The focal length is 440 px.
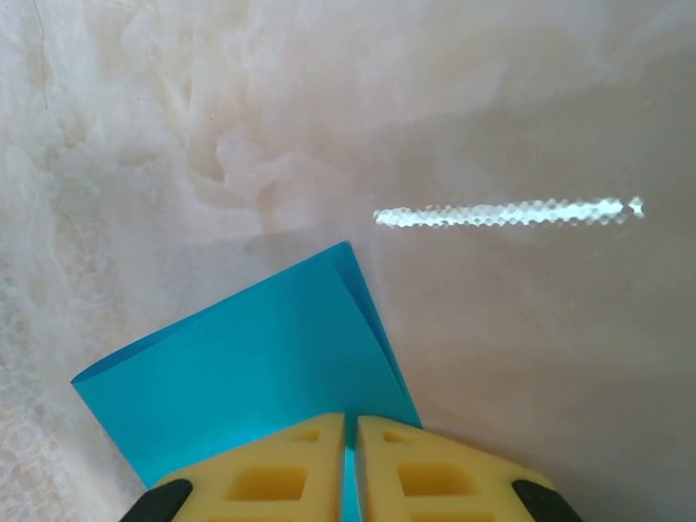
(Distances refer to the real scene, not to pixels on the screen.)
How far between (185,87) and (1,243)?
0.183 m

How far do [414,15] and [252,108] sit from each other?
4.0 cm

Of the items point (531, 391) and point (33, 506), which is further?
point (33, 506)

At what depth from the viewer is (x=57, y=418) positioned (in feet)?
0.749

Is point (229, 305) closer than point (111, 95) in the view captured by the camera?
Yes

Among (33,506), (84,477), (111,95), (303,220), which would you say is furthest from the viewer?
(33,506)

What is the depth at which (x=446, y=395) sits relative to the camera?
0.080m

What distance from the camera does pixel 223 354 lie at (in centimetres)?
11.3

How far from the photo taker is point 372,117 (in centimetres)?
7.8

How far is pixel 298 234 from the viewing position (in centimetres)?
9.4

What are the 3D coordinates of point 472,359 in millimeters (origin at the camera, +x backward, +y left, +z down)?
(-75, -21, 17)

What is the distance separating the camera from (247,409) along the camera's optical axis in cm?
11.4

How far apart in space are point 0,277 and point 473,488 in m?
0.272

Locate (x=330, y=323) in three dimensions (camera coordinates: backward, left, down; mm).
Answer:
(-92, 4, 13)

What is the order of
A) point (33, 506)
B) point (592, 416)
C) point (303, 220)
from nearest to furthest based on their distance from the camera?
point (592, 416) → point (303, 220) → point (33, 506)

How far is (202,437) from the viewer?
129mm

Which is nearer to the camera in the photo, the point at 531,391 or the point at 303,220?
the point at 531,391

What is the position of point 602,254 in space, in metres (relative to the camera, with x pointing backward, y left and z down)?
(-0.060, -0.035, -0.001)

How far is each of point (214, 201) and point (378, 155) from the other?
49 mm

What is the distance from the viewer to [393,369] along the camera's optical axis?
0.086 metres

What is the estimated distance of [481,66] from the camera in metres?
0.065

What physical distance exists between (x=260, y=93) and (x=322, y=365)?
59 mm
